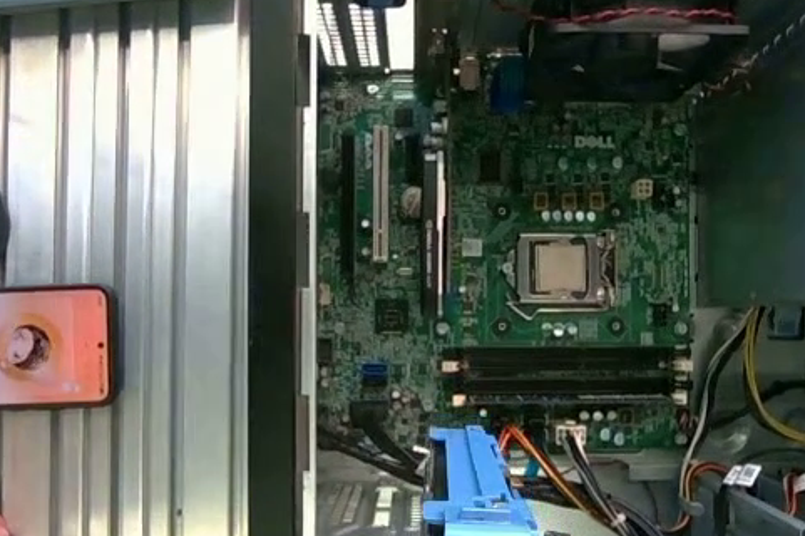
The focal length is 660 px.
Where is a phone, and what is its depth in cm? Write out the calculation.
Position in the image: (7, 347)
Edge pixels: (6, 288), (9, 406)
Apparent size = sqrt((9 - 6)^2 + (406 - 288)^2) = 118 px
Real size ≈ 7.6 cm
Depth = focal length * real size / apparent size = 660 * 7.6 / 118 = 42.5 cm
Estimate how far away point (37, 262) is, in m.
0.43
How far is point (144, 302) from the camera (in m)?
0.44
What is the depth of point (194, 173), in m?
0.44
